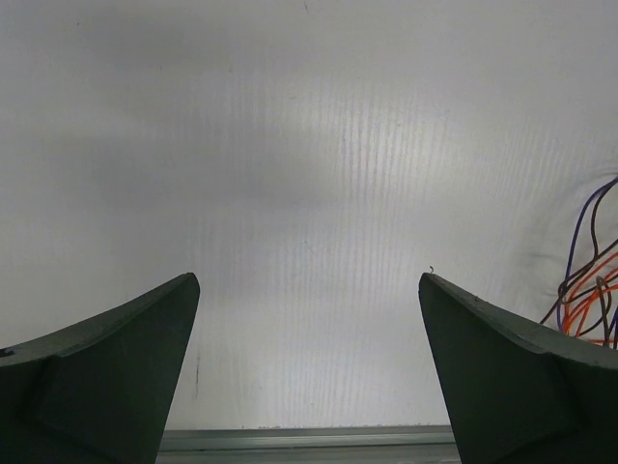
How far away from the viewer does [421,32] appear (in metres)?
0.199

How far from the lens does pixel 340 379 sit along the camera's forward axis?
0.850 ft

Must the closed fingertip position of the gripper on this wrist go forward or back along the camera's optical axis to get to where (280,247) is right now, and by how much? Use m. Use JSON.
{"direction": "forward", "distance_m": 0.076}

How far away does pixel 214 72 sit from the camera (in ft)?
0.633

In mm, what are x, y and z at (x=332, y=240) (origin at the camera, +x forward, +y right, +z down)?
(228, 13, 1)

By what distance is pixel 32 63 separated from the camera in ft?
0.597

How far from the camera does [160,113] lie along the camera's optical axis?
7.69 inches

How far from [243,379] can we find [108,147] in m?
0.162

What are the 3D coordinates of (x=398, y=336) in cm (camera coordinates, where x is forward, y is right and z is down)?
(25.4, 5.9, 6.6)

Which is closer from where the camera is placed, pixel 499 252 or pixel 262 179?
pixel 262 179

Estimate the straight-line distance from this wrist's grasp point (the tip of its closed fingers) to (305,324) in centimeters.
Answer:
10.1

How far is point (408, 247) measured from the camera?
235 millimetres

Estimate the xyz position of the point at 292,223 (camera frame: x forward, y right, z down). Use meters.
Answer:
(0.222, -0.011, -0.008)

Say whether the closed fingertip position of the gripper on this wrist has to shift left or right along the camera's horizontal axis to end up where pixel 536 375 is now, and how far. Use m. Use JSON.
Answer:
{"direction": "right", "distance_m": 0.045}

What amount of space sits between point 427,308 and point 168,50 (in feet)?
0.565

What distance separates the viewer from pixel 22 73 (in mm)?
183

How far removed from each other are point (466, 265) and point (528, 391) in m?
0.179

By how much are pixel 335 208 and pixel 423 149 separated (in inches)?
2.40

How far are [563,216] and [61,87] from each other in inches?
11.77

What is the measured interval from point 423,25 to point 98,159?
18.5 centimetres

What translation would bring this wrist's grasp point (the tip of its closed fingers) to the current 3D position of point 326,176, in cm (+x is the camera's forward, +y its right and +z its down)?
(6.6, 1.1, -5.2)

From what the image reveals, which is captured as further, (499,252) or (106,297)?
(499,252)

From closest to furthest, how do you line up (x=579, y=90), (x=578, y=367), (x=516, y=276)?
(x=578, y=367) → (x=579, y=90) → (x=516, y=276)

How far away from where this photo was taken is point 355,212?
224 mm

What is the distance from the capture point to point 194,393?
249 mm

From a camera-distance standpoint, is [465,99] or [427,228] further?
[427,228]

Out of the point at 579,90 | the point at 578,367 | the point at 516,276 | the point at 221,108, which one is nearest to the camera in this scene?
the point at 578,367
